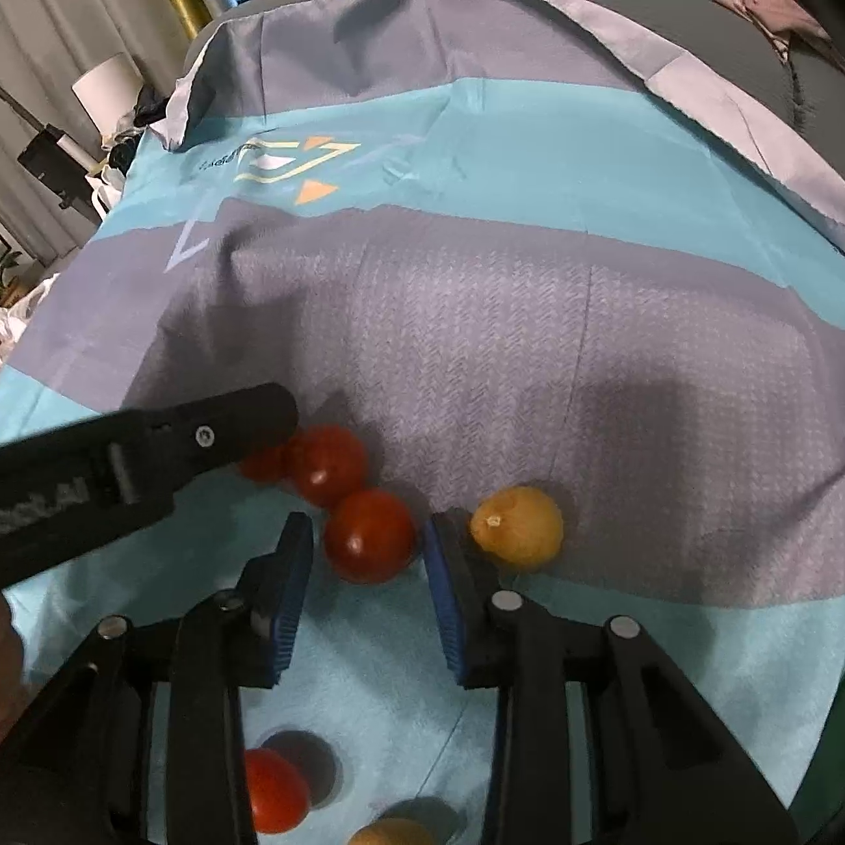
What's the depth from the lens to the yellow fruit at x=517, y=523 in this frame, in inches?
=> 4.0 in.
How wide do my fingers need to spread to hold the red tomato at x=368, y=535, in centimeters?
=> 2.8 cm.
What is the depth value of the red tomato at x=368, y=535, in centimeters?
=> 11.1 cm.
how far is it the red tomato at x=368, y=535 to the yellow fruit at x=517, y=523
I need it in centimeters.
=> 4.2 cm.
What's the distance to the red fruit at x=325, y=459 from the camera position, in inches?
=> 5.0 in.
